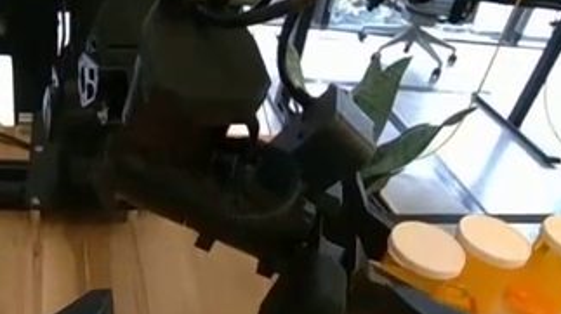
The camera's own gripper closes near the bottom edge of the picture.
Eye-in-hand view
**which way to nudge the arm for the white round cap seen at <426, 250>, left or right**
right

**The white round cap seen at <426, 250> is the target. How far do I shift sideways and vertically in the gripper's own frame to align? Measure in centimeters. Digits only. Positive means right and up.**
[12.3, -8.4]

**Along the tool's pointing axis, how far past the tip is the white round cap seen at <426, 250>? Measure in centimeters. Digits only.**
21.4

